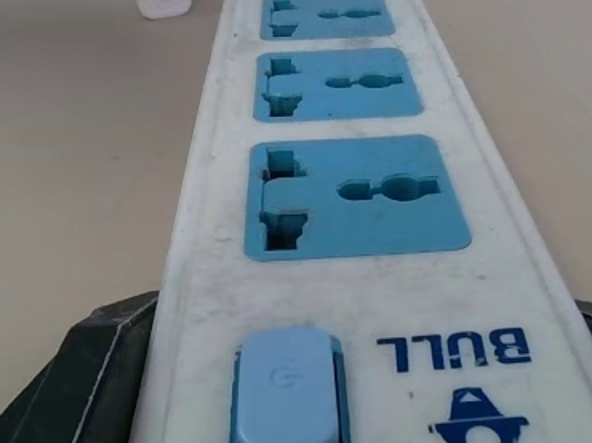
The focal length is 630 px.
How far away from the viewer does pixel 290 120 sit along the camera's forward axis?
117mm

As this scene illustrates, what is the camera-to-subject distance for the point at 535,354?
71 millimetres

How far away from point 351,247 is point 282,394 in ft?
0.09

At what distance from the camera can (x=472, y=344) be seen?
0.239ft

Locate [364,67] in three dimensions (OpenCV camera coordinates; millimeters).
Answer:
(14, -32, 134)

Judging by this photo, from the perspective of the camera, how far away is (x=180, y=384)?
0.07 m

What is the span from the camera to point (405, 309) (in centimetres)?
7.8

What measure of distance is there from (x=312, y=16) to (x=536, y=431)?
4.80 inches

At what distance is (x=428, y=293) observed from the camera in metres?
0.08

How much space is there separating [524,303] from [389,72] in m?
0.07

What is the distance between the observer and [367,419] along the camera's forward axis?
0.221 ft

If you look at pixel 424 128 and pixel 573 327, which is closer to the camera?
pixel 573 327

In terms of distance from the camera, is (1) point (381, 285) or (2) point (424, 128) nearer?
(1) point (381, 285)

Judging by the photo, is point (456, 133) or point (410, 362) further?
point (456, 133)

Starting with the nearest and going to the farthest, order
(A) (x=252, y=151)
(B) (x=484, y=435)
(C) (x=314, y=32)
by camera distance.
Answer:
(B) (x=484, y=435), (A) (x=252, y=151), (C) (x=314, y=32)

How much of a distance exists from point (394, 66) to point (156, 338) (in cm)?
8.3

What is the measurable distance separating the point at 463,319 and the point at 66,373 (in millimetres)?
46

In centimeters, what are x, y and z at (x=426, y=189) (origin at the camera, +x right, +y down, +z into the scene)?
(2.1, -0.5, 10.1)

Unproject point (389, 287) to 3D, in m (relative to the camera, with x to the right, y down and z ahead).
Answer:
(0.012, 0.008, 0.081)

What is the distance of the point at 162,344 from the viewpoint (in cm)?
7.6

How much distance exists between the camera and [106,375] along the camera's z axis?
7.0cm

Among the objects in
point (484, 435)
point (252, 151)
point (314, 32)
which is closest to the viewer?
point (484, 435)
